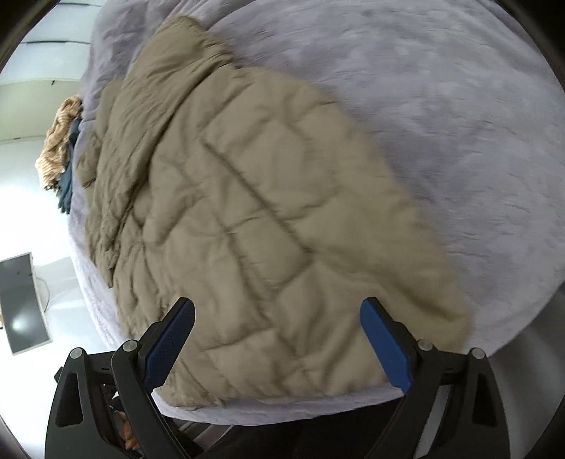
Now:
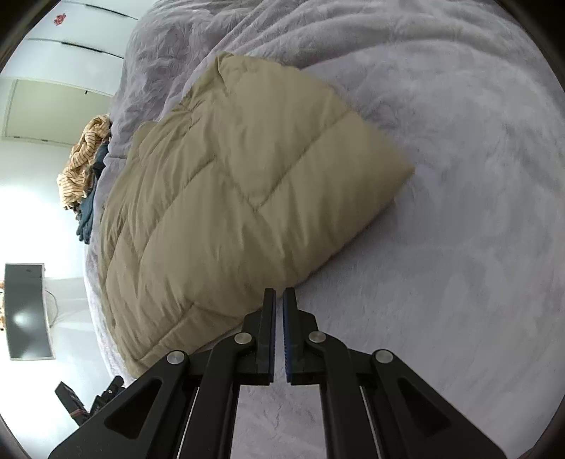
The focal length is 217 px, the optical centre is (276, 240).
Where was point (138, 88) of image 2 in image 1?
[106, 60]
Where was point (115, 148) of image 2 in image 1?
[88, 113]
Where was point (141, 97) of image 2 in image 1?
[109, 67]
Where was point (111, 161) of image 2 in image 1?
[86, 125]
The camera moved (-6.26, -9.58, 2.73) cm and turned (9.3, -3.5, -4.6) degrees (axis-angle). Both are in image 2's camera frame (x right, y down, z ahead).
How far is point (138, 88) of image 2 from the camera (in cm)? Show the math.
Match in image 1: (106, 60)
Lens distortion: too large to triangulate
Estimated depth: about 38.6 cm
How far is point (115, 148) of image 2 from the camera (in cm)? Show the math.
Match in image 1: (88, 113)
Lens distortion: too large to triangulate
Estimated depth: about 43.2 cm
